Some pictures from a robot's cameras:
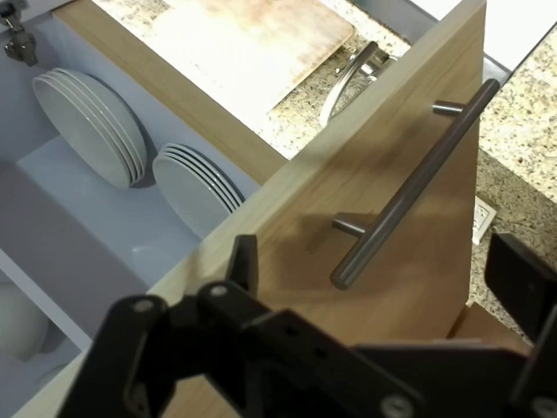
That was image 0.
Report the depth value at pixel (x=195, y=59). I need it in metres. 1.031 metres.
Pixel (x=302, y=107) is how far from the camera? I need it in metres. 1.056 metres.
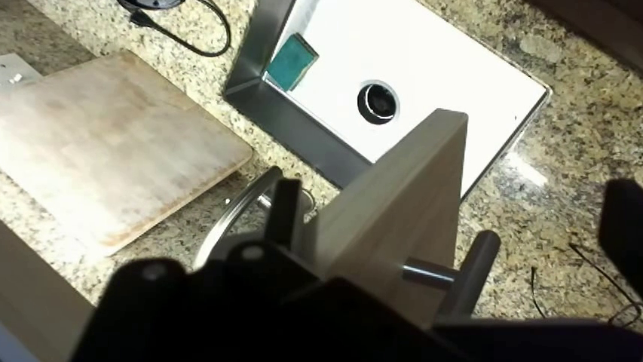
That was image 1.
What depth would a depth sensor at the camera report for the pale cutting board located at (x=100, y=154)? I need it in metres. 0.987 metres.
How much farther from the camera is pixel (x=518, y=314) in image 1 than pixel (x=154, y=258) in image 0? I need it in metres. 0.156 metres.
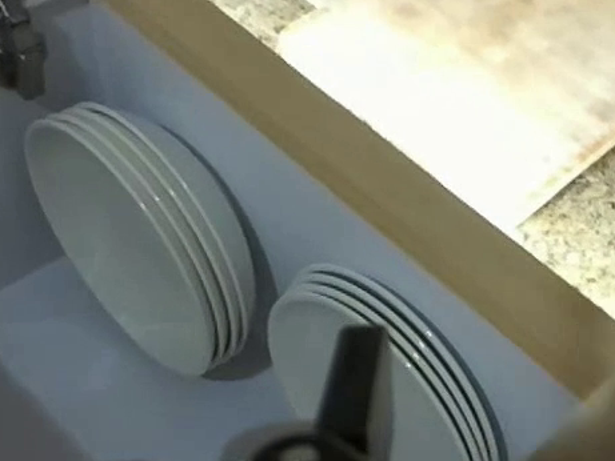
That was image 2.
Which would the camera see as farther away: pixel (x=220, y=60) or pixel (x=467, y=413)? Pixel (x=220, y=60).
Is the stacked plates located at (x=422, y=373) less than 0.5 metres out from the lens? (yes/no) No.
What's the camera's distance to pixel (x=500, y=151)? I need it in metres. 1.042 metres.
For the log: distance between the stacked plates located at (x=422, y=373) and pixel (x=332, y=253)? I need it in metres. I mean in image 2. 0.127 metres.
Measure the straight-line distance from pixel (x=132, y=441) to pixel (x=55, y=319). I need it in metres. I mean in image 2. 0.148 metres.
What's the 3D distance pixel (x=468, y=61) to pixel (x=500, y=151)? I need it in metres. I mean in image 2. 0.134 metres.
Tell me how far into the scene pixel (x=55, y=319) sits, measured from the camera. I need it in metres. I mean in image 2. 0.929 metres.
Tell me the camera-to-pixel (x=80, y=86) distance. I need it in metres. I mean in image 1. 1.076 metres.
